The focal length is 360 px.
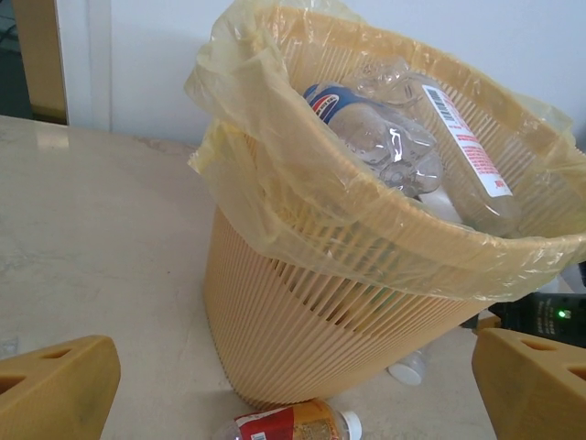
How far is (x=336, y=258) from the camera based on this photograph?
0.176 metres

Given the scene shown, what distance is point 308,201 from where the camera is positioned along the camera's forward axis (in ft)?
0.541

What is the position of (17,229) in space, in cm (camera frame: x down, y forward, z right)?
(1.3, 40.1, -30.9)

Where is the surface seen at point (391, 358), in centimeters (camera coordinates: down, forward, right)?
(11.8, 29.7, 8.5)

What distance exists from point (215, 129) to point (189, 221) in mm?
270

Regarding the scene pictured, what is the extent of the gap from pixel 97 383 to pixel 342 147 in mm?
121

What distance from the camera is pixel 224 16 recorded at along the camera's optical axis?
20.8 cm

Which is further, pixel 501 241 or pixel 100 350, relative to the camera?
pixel 501 241

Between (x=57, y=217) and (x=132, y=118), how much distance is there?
0.226 meters

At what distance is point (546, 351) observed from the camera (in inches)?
2.93

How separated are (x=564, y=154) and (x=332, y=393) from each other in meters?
0.299

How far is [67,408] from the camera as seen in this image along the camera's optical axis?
0.076 metres

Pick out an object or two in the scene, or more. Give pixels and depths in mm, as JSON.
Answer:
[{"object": "bag liner", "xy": [276, 156], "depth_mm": 161}, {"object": "red-labelled bottle", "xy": [293, 424], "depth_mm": 301}]

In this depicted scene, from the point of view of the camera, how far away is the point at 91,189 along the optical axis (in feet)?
1.557

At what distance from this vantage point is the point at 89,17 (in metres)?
0.469

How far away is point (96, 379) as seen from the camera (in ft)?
0.282

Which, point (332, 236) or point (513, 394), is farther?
point (332, 236)
